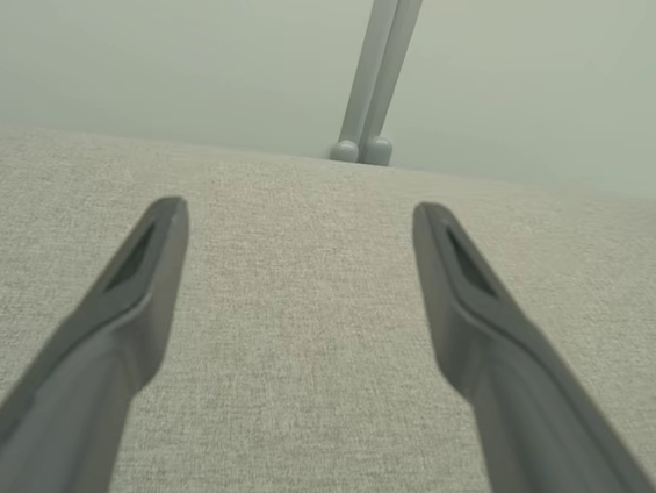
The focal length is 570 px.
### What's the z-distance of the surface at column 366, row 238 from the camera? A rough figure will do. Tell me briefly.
Somewhere near 35 centimeters.

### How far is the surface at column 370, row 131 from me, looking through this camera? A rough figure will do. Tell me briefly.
Depth: 77 centimeters.

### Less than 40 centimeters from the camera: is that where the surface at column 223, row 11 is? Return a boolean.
False

